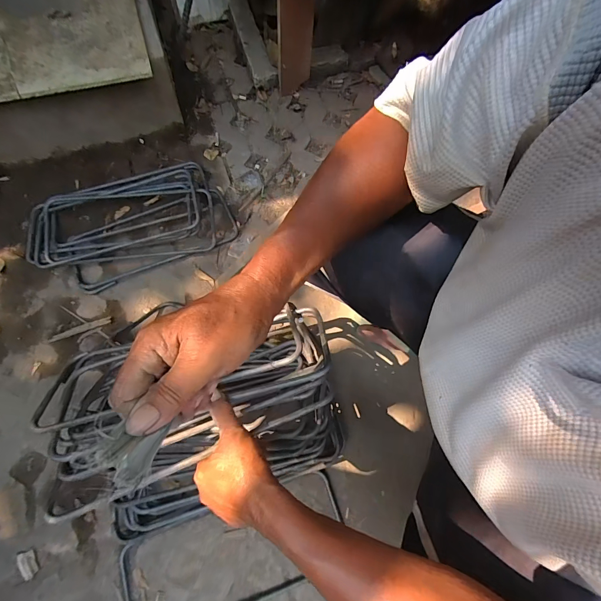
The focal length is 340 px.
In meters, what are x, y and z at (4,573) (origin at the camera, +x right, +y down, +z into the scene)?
(-0.459, 0.424, 0.521)

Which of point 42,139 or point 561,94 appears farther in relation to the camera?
point 42,139

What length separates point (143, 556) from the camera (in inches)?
21.02

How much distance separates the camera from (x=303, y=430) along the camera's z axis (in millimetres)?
474

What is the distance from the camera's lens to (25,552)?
0.530 meters

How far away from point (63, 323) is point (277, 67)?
75.2 centimetres

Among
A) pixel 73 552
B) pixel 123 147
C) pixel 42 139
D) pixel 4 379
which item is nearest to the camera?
pixel 73 552

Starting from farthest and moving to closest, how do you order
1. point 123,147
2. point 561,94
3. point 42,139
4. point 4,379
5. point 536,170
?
1. point 123,147
2. point 42,139
3. point 4,379
4. point 536,170
5. point 561,94

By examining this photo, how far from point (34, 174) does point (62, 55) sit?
0.861ft

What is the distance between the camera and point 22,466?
0.575 m

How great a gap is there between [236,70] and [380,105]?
2.582 ft

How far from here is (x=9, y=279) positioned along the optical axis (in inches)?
26.47

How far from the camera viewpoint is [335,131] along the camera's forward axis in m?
0.852

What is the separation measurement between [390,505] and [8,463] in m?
0.661

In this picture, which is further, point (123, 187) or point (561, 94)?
point (123, 187)

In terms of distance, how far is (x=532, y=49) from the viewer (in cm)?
19.2

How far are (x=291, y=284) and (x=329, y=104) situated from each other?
0.803 meters

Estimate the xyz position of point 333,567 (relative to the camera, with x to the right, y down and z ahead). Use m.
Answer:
(0.028, 0.227, 0.285)

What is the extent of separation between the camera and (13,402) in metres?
0.604

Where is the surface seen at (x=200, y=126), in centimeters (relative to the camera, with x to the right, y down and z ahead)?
(-24.6, -42.6, 82.2)

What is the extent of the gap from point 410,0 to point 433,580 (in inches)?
44.69

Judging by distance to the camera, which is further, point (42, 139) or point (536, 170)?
point (42, 139)

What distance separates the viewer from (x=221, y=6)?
34.71 inches
